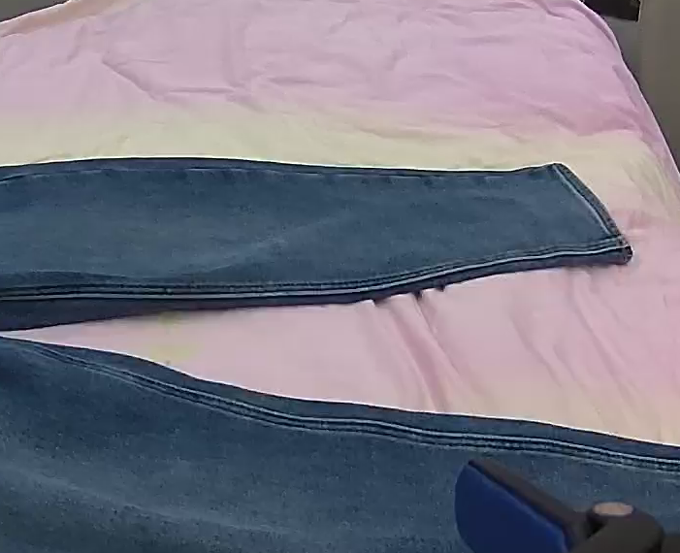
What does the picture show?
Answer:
It shows blue denim jeans laid out on a pink and yellow cloth, with part of a gripper in view.
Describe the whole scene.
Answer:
A pair of blue jeans lies spread out on a wrinkled pink and pale yellow cloth. Part of a black and blue gripper shows at the bottom right.
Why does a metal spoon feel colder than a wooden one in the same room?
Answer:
Metal conducts heat away from your hand faster than wood does.
For the log: distance between the jeans at x=140, y=413 and pixel x=605, y=445? No need to be exact.
Answer:
307 millimetres
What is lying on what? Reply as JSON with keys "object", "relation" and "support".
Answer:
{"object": "blue jeans", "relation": "on", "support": "pink and yellow cloth"}
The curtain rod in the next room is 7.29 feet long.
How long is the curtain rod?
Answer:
7.29 feet
